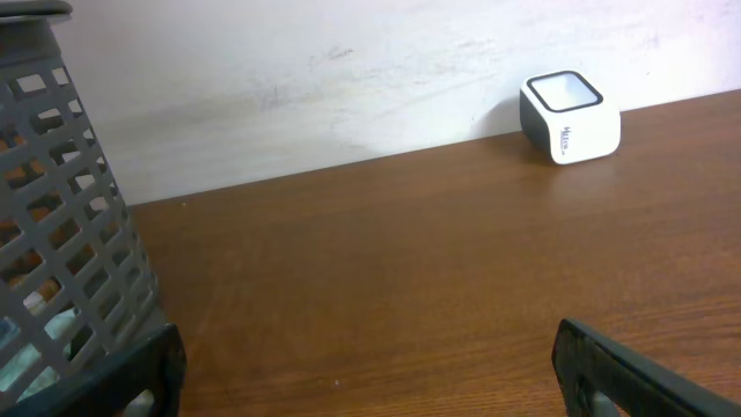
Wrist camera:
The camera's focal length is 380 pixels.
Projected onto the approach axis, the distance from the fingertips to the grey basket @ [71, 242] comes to 15 cm.
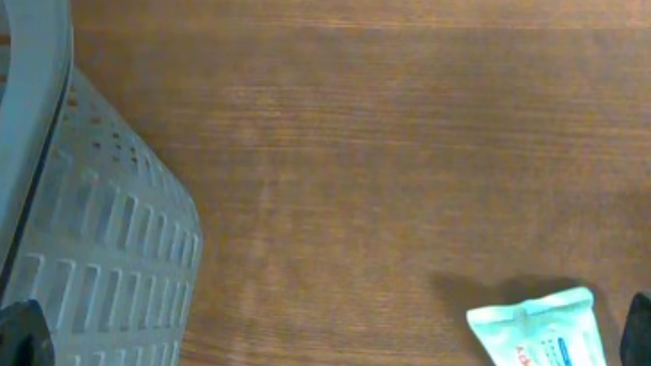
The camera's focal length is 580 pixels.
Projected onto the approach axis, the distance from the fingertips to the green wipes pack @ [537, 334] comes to 20 cm.
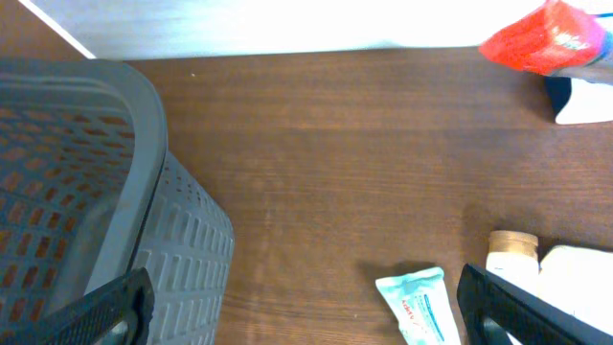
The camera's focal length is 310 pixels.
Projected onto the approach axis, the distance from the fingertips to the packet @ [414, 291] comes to 19 cm.
